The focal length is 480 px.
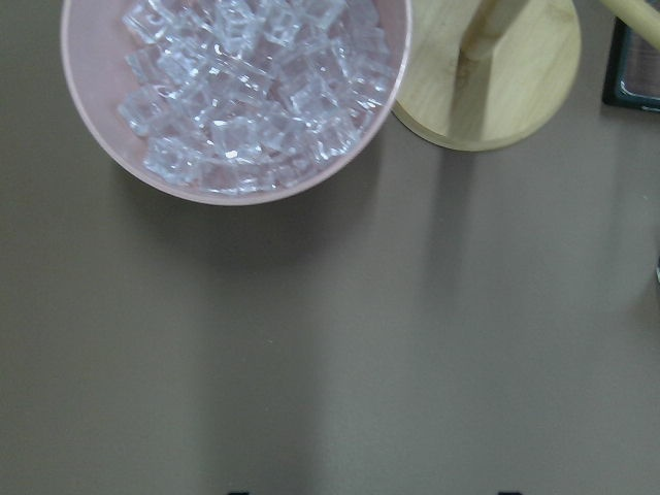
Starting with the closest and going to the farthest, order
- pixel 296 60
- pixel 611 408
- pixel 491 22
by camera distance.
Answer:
pixel 491 22 → pixel 296 60 → pixel 611 408

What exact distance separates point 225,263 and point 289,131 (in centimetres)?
12.2

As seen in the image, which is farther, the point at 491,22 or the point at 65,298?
the point at 65,298

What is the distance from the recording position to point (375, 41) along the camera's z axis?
300 millimetres

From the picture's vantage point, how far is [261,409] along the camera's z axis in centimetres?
36.7

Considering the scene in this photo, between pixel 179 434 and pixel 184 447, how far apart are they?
10mm

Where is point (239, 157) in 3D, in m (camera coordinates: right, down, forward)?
(-0.058, -0.056, 0.303)

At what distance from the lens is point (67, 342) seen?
0.372 meters

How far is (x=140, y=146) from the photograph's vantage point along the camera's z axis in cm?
29.8

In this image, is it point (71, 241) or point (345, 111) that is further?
point (71, 241)

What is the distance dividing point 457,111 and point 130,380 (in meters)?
0.321

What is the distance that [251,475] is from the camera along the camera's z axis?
0.367 m

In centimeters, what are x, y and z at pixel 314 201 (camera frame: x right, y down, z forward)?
(-1.3, -3.4, 36.5)

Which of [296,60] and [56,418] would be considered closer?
[296,60]

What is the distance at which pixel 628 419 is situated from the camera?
0.356 m

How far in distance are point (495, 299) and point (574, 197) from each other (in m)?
0.097

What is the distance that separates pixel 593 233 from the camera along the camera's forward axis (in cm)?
35.7

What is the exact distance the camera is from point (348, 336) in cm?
36.5

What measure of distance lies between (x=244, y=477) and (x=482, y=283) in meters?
0.235

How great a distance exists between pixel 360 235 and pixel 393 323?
0.071 meters

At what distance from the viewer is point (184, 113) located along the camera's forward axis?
12.41 inches

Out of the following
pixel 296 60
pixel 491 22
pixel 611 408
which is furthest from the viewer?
pixel 611 408

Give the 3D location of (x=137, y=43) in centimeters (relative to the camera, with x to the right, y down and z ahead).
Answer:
(-12.9, -13.5, 31.8)
